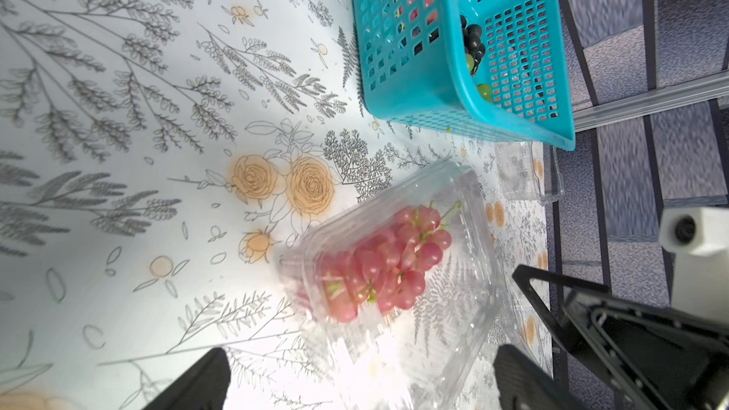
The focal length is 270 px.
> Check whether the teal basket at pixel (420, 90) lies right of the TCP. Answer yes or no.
Yes.
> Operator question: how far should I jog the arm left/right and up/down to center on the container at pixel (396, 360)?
3.4 cm to the right / 13.9 cm down.
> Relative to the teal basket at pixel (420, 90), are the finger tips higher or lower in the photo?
Lower.
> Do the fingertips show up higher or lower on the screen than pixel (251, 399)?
Higher.
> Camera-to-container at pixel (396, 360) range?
Roughly 24.4 cm.
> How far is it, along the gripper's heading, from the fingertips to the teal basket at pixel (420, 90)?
Roughly 13.5 cm.
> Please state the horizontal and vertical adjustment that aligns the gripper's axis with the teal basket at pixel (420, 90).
4.2 cm to the right / 6.7 cm up.
